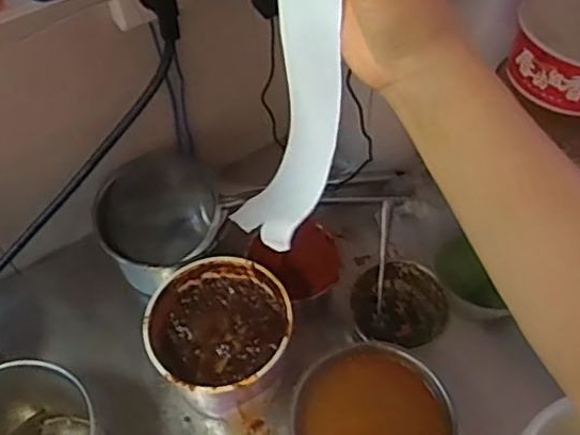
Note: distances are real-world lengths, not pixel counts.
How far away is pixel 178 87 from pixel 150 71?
93 millimetres

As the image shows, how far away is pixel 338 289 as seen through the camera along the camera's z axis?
0.92 metres

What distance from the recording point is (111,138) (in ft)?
2.54

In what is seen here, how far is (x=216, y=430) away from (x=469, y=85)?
57.6 centimetres

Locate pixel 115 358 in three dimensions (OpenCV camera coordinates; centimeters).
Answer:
(-22.0, 17.8, 81.7)

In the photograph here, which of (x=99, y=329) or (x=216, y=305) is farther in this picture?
(x=99, y=329)

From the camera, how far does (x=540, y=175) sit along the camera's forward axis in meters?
0.33

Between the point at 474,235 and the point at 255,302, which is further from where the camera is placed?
the point at 255,302

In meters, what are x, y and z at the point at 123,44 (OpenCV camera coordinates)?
(-0.183, -0.190, 0.711)

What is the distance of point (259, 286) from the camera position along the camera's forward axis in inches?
29.77

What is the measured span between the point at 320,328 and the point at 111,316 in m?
0.30

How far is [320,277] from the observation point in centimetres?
79.8

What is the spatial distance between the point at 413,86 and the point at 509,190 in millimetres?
74

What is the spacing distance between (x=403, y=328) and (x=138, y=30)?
0.47 metres

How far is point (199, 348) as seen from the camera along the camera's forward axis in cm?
72.8

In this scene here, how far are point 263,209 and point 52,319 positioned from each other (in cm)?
56.2

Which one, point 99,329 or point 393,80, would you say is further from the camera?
point 99,329

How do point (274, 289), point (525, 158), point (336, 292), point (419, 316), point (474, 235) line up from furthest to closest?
point (336, 292) → point (419, 316) → point (274, 289) → point (474, 235) → point (525, 158)

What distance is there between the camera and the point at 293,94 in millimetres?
405

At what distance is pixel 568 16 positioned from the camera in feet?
2.65

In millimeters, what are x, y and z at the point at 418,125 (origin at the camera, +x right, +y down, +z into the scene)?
(70, -50, 349)

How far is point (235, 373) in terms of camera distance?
0.71 metres

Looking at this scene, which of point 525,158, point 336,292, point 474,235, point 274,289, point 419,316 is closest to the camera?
point 525,158
